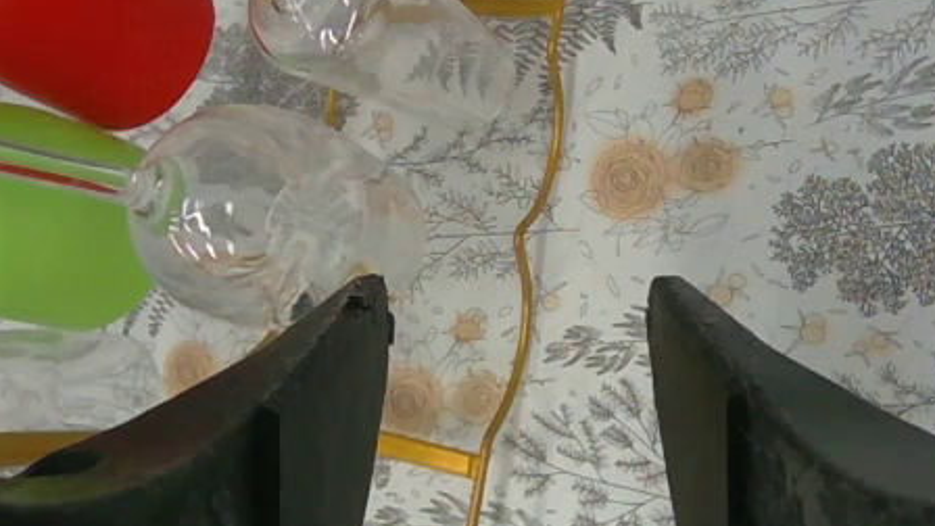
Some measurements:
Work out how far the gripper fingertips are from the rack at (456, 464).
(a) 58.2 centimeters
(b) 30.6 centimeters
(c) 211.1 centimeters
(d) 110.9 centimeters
b
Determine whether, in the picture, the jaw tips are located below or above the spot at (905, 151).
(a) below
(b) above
a
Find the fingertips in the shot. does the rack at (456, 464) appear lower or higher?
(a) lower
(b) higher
a
